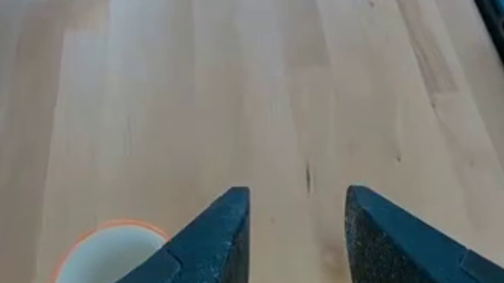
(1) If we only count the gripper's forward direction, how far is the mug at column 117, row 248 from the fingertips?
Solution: 18.0 centimeters or so.
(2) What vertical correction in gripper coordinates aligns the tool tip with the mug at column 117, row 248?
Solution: Move the gripper 13.6 centimeters down.
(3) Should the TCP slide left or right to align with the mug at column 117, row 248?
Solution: Hmm, left.
